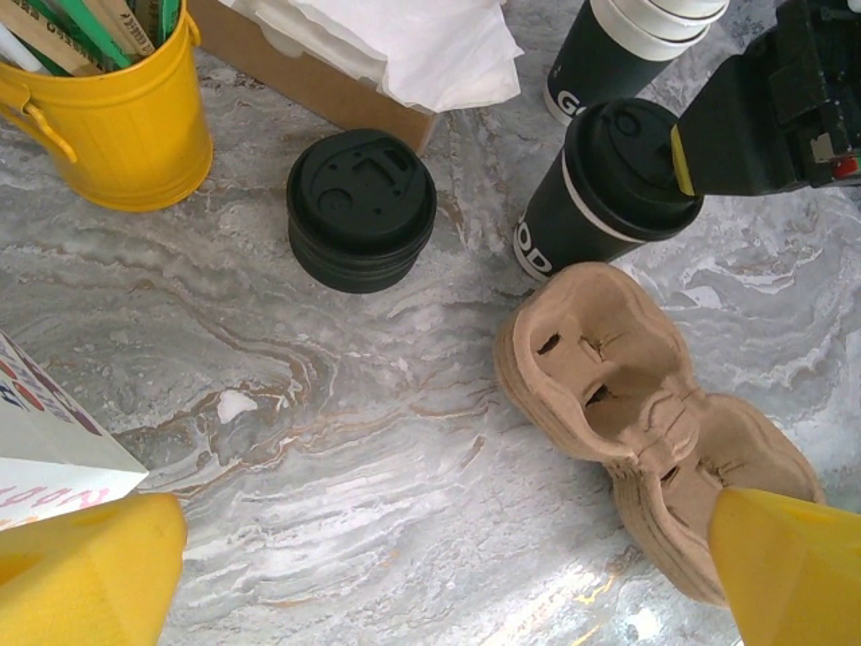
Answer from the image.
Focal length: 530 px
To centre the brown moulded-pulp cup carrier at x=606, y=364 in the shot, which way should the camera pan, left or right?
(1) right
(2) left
1
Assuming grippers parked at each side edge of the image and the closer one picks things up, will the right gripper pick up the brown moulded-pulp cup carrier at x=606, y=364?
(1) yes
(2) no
1
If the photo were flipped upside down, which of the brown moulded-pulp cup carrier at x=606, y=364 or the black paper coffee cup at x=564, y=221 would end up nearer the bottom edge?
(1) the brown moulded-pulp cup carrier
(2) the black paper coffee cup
2
